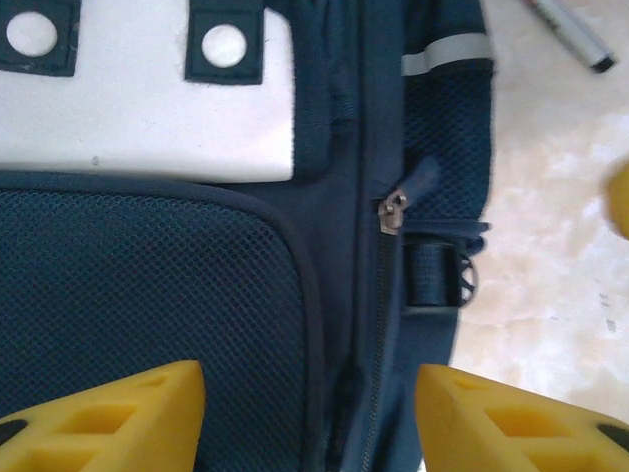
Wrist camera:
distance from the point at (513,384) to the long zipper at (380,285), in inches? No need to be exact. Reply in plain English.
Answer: The Euclidean distance from the point at (513,384) to the long zipper at (380,285) measures 5 inches.
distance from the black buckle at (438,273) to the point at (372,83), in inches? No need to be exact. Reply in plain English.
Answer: The Euclidean distance from the black buckle at (438,273) to the point at (372,83) measures 3 inches.
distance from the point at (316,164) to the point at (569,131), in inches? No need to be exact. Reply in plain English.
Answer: The Euclidean distance from the point at (316,164) to the point at (569,131) measures 7 inches.
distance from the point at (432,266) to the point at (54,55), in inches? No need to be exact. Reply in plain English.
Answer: The Euclidean distance from the point at (432,266) to the point at (54,55) measures 6 inches.
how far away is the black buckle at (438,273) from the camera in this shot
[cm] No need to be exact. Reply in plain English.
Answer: The range from the camera to the black buckle at (438,273) is 16 centimeters.
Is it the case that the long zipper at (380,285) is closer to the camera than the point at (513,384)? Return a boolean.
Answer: true
